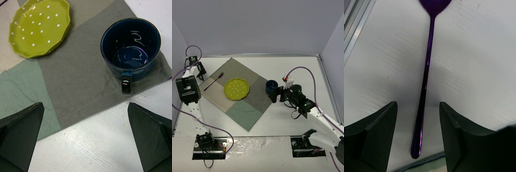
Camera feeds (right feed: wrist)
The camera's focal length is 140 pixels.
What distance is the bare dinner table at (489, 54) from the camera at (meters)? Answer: 0.149 meters
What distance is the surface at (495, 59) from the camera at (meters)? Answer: 0.151 meters
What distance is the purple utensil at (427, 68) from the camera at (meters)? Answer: 0.145 meters
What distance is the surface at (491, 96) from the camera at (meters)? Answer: 0.156 meters
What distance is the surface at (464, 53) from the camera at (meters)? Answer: 0.147 meters
